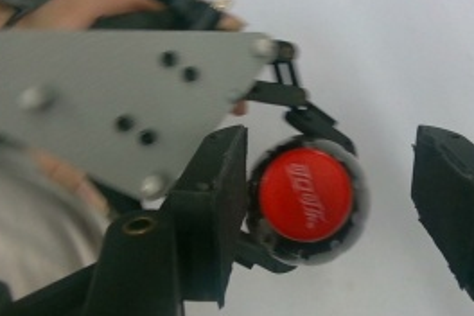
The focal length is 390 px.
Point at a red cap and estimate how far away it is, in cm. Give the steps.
Pixel: (306, 184)
Opposite edges: (272, 162), (338, 228)
Apparent size = √((338 − 272)² + (228 − 162)²) = 93 px
True size ≈ 3.4 cm
Depth = focal length × true size ÷ apparent size = 390 × 3.4 ÷ 93 = 14.3 cm
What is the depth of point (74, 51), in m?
0.114
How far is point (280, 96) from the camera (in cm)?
19.8
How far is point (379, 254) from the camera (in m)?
0.312
